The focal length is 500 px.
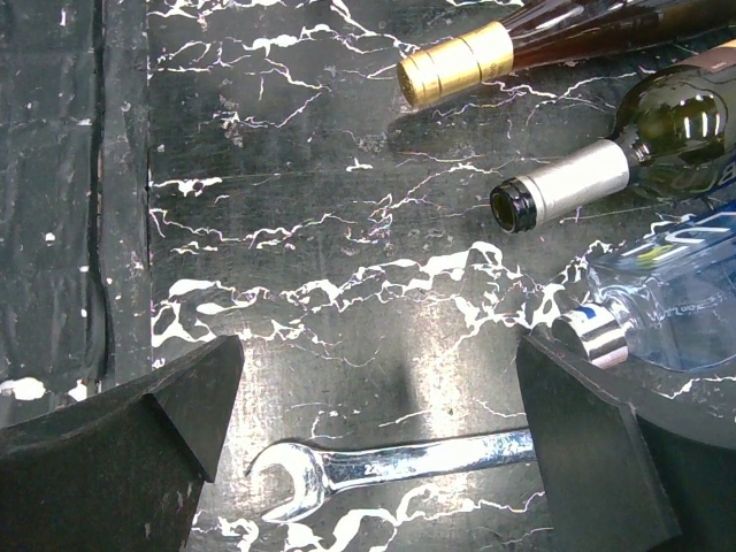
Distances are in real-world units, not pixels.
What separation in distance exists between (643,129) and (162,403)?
0.268m

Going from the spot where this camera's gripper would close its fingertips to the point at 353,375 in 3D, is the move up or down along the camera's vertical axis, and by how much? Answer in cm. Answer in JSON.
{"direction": "down", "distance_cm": 3.8}

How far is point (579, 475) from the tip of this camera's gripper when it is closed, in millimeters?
66

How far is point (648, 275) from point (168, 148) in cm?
28.7

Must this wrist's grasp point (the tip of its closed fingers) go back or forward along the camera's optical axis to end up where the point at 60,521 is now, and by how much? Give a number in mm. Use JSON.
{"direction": "back", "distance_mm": 81}

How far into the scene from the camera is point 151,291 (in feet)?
1.002

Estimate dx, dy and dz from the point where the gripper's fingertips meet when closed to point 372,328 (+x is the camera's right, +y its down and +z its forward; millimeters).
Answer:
(-1, 11, 152)

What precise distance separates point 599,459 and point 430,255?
22.4cm

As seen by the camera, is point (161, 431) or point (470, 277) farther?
point (470, 277)

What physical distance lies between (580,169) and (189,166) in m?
0.232

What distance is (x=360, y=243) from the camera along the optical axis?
1.020 ft

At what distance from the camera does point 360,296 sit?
30.5 centimetres

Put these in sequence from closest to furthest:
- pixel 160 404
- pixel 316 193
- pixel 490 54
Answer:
pixel 160 404 → pixel 490 54 → pixel 316 193

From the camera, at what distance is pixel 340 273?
30.7 cm

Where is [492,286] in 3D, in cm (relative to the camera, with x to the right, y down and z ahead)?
(7.7, 0.7, 30.7)

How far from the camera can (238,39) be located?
336mm

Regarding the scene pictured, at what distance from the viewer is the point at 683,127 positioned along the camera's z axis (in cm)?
25.2

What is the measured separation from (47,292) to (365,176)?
8.11 inches

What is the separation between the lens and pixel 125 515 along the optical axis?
84mm

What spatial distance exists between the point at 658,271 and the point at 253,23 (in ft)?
0.961

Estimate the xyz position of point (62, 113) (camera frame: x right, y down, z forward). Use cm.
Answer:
(-19.8, -10.6, 32.9)

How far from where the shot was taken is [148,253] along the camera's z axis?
312 mm

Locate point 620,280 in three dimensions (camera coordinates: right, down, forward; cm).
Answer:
(12.9, 0.2, 24.9)

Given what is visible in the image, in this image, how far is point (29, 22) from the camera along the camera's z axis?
13.26 inches

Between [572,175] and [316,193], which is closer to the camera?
[572,175]

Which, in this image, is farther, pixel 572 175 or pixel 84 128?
pixel 84 128

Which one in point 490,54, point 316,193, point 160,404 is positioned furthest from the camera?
point 316,193
